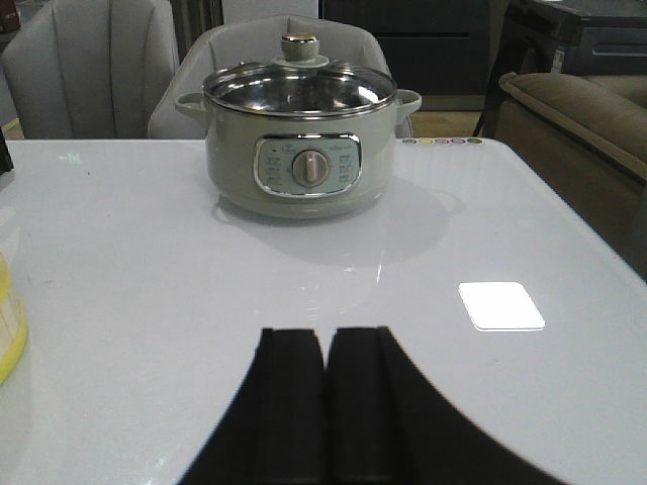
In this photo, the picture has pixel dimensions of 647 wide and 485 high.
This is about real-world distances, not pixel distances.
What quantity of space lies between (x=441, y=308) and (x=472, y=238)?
0.148 meters

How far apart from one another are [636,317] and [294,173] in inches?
14.27

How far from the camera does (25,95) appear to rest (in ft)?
4.377

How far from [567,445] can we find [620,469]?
0.034 metres

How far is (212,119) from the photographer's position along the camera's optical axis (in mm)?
572

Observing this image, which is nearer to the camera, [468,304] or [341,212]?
[468,304]

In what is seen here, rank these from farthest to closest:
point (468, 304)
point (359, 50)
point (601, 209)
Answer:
point (601, 209), point (359, 50), point (468, 304)

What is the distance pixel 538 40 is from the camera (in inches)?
70.31

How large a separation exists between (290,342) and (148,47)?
53.20 inches

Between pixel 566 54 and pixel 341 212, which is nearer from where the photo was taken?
pixel 341 212

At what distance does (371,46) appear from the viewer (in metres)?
0.929

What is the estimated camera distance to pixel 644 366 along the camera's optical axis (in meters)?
0.419

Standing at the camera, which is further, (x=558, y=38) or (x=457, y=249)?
(x=558, y=38)

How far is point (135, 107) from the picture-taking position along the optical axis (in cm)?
138.2

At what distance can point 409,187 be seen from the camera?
703 millimetres

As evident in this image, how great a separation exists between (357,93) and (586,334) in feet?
1.141

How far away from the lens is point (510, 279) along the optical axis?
1.703 feet

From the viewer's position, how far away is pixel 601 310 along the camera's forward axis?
0.480 metres

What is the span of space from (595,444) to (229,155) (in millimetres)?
437

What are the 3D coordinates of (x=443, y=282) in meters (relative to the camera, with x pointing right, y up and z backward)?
(0.126, -0.053, -0.509)

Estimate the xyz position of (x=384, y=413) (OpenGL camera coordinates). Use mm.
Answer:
(12, -34, -94)

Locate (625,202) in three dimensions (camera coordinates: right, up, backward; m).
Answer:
(0.668, 0.062, -1.100)

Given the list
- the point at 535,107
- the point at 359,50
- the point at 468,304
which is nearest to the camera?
the point at 468,304
